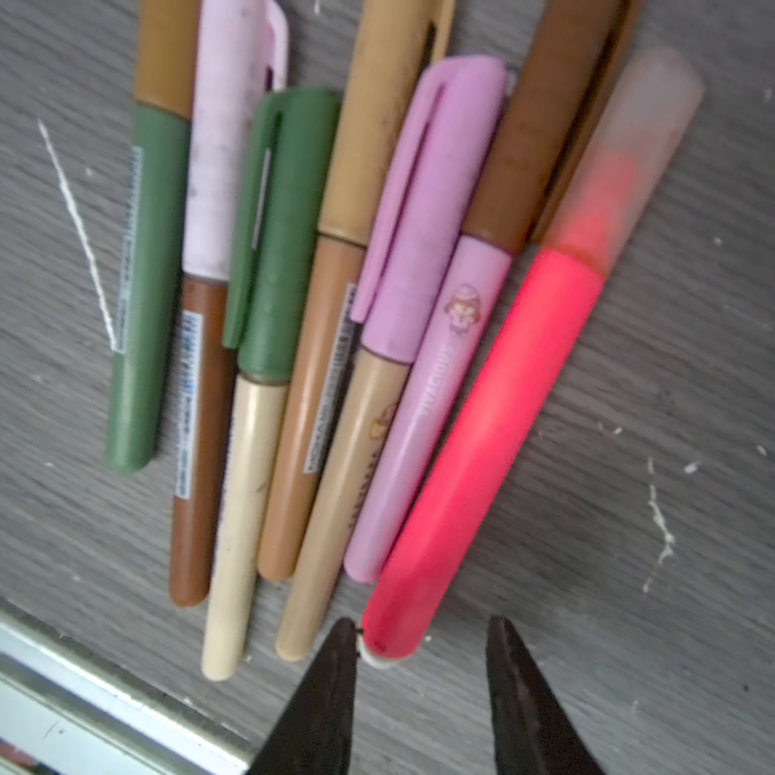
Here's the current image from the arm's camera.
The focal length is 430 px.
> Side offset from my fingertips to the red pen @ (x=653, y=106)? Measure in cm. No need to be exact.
5 centimeters to the right
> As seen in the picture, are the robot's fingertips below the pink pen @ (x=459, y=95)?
yes
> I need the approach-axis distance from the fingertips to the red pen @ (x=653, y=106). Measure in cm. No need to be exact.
4 centimeters
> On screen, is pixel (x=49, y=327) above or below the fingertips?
above
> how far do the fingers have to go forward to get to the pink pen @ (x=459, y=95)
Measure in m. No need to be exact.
0.04 meters
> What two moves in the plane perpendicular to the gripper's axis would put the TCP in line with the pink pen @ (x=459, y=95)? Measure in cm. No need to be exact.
1 centimeter to the right, then 10 centimeters up
